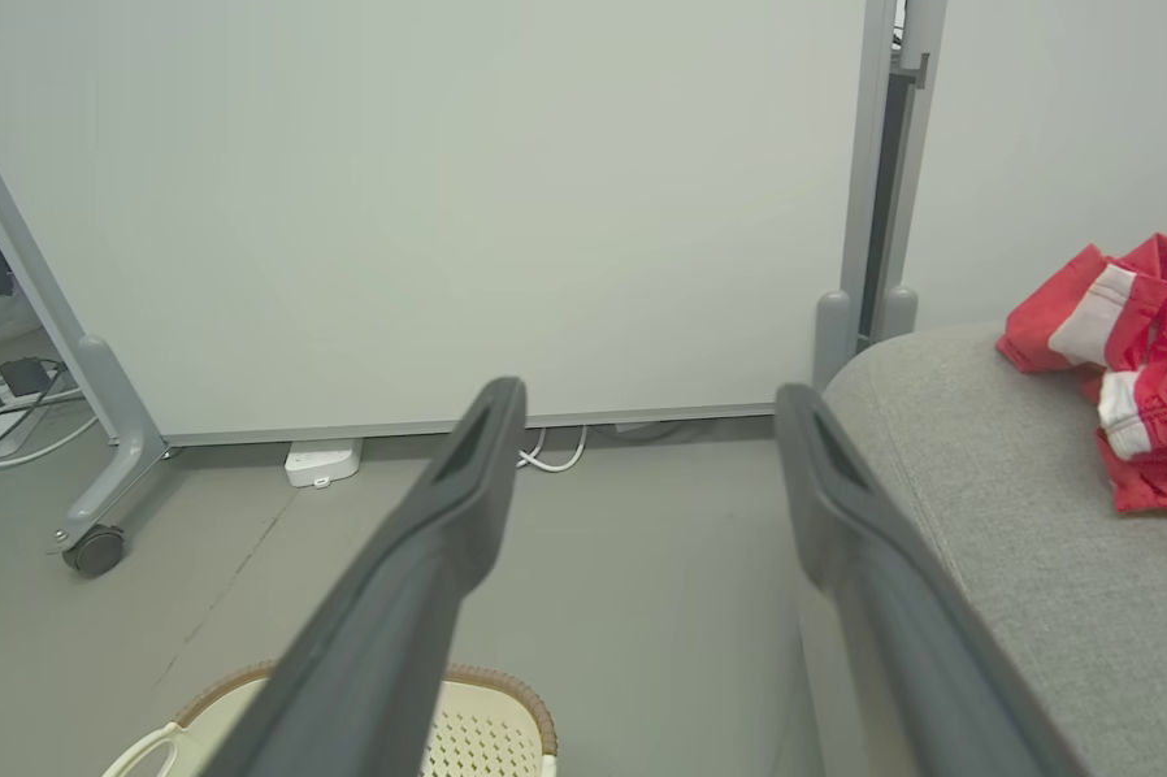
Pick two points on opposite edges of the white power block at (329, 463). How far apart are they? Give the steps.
Physical size ≈ 10.1 cm
Opposite edges: (285, 463), (358, 463)
Apparent size = 358 - 285 = 73 px
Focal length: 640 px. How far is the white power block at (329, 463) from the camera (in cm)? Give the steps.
Distance from the camera = focal length * physical size / apparent size = 640 * 10.1 / 73 = 88.5 cm
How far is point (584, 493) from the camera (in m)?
0.859
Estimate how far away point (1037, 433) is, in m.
0.351
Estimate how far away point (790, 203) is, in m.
0.716
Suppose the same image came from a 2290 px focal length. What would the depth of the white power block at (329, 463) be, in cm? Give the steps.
Distance from the camera = focal length * physical size / apparent size = 2290 * 10.1 / 73 = 316.8 cm
